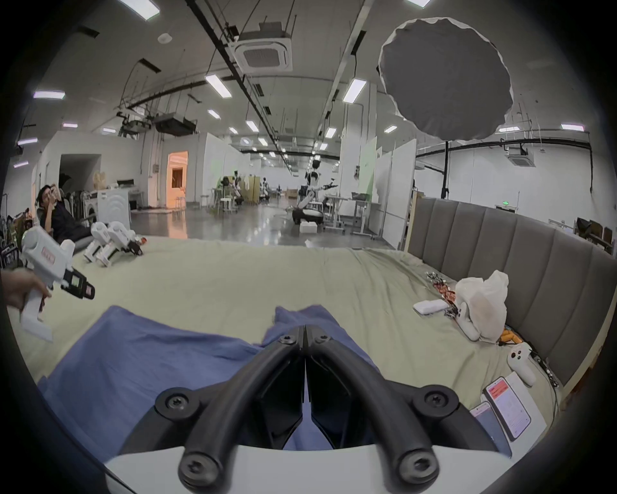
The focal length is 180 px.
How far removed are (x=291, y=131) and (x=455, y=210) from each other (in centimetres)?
785.5

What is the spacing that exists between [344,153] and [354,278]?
18.882 ft

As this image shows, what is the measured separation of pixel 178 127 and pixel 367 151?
6.490m

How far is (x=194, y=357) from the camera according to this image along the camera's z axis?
251mm

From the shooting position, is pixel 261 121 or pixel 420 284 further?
pixel 261 121

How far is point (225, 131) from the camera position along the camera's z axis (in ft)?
20.233

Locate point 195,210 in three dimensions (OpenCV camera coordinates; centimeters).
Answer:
(-383.2, -126.6, 536.4)

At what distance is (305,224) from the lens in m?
3.464

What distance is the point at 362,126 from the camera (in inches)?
200.02

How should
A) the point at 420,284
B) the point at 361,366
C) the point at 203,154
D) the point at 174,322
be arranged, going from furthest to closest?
the point at 203,154 → the point at 420,284 → the point at 174,322 → the point at 361,366

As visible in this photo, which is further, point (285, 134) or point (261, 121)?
point (285, 134)

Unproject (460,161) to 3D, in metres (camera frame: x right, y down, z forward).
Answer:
(5.998, -3.398, 5.049)

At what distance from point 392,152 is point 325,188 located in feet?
5.426

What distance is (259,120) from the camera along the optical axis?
6.045 m

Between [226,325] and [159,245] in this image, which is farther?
[159,245]

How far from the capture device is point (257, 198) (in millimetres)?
6584

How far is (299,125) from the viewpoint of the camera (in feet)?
21.612

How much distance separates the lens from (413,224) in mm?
972

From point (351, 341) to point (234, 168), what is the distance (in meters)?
7.735

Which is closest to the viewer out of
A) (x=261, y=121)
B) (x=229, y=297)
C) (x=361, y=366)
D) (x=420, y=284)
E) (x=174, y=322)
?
(x=361, y=366)

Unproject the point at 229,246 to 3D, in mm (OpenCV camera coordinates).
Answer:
(-402, -7, 873)

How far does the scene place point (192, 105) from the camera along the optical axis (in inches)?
176.69

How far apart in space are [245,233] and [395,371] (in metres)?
3.326
